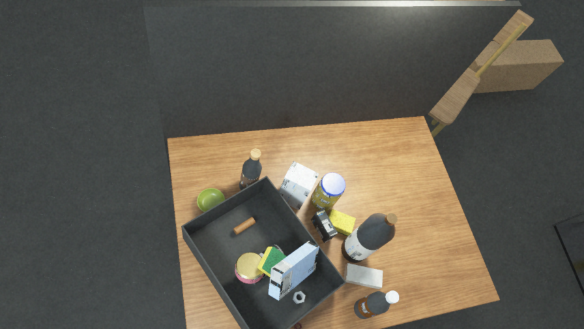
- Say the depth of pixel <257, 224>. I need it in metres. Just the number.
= 1.31
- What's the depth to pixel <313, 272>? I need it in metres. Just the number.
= 1.28
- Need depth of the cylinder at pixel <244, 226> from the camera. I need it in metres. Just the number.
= 1.28
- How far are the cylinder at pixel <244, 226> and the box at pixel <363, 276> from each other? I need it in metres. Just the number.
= 0.41
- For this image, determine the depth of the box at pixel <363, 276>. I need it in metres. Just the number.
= 1.28
